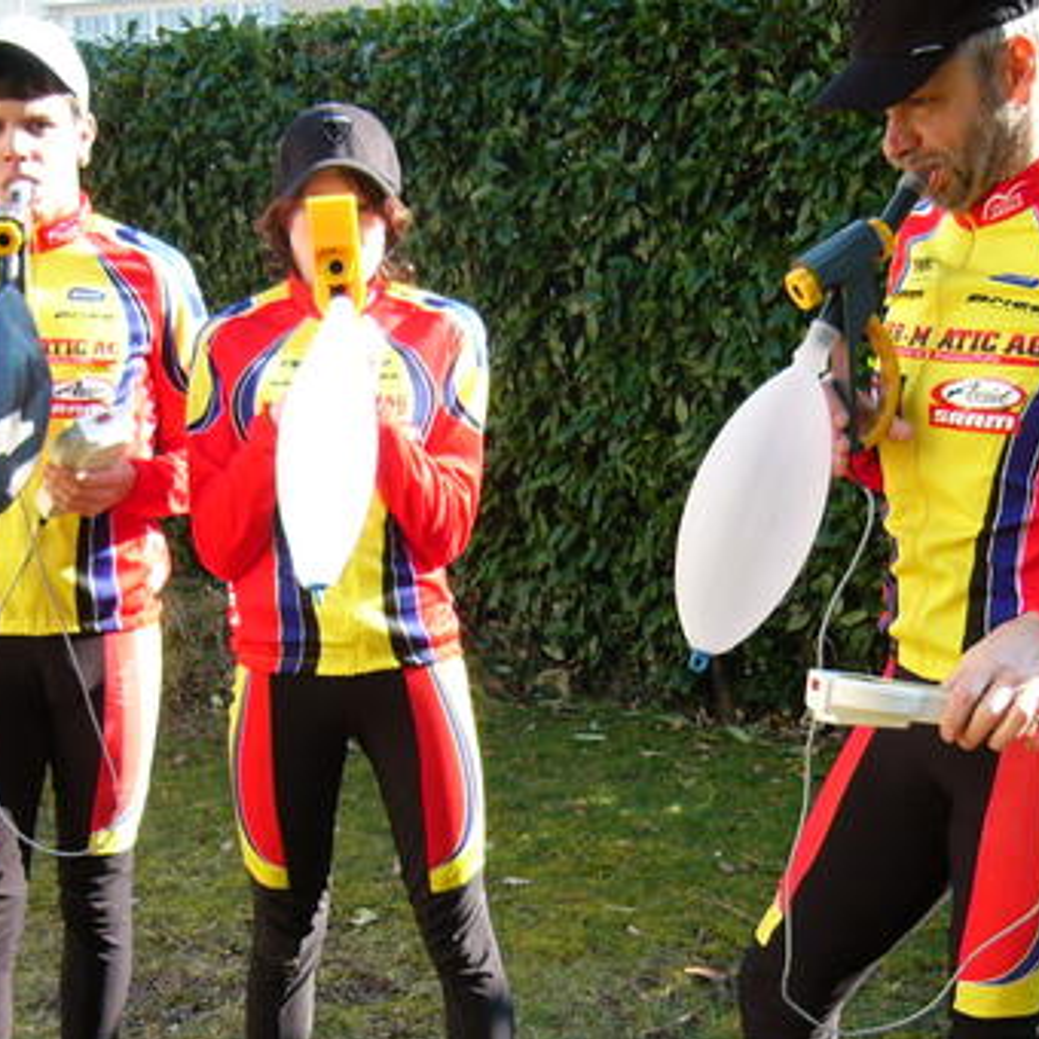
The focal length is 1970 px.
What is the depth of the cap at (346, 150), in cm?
269.1
